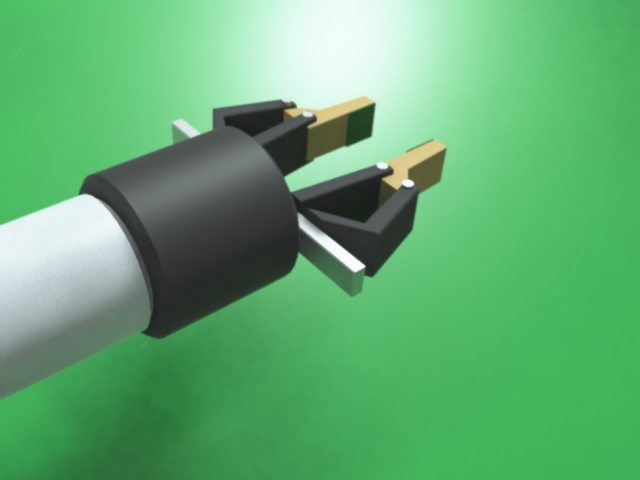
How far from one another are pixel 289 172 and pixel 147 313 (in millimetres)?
110

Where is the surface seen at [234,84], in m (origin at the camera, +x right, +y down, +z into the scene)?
(-0.050, -0.090, 0.481)

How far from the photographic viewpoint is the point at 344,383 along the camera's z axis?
0.417m

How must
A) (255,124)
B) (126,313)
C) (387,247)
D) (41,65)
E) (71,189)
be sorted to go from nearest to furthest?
(126,313) → (387,247) → (255,124) → (71,189) → (41,65)

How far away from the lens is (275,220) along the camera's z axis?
30.5 centimetres

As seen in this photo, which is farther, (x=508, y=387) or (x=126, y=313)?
(x=508, y=387)

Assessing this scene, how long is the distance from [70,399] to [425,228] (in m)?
0.209

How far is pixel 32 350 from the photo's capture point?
0.863ft

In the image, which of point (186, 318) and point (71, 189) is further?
point (71, 189)

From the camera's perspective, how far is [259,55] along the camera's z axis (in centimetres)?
49.3

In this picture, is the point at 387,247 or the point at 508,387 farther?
the point at 508,387

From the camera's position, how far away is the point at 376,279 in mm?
445

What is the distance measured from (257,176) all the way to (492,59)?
0.907 feet

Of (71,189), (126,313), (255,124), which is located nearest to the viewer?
(126,313)

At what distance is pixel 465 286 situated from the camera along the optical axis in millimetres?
454

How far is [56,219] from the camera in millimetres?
279

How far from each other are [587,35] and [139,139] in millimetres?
306

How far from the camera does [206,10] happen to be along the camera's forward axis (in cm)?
50.0

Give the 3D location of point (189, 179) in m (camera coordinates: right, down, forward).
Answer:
(-0.046, -0.021, 0.293)

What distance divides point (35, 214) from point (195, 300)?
62mm

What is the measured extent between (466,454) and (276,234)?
177 millimetres

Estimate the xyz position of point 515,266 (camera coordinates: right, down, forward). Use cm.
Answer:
(11.0, 1.5, 46.5)

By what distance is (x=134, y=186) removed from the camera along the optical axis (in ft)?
0.938
